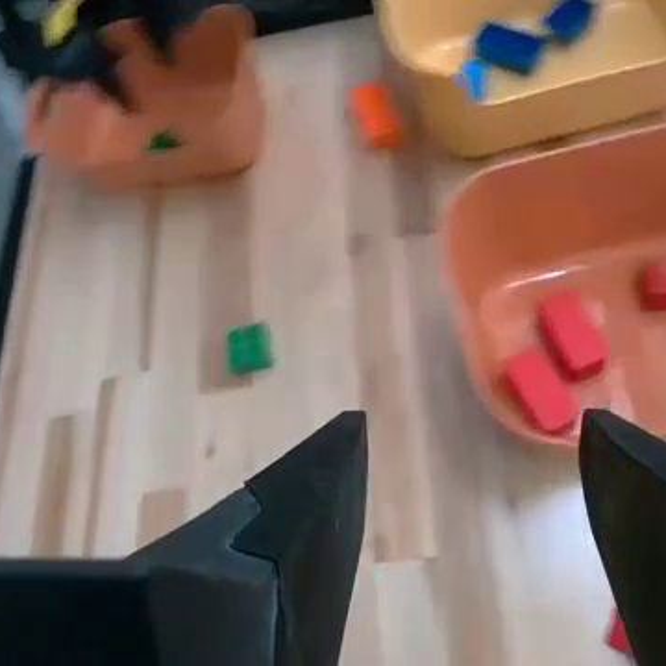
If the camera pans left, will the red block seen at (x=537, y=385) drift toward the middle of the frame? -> No.
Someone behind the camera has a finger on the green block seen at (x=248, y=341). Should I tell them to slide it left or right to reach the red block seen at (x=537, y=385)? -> Right.
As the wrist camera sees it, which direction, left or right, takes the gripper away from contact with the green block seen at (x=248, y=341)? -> Right.
